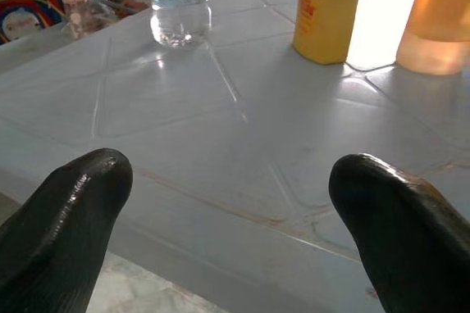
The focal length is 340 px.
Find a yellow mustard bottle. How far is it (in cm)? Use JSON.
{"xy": [328, 3], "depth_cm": 27.6}
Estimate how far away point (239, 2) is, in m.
0.476
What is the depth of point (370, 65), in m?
0.295
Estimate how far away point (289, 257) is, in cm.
15.1
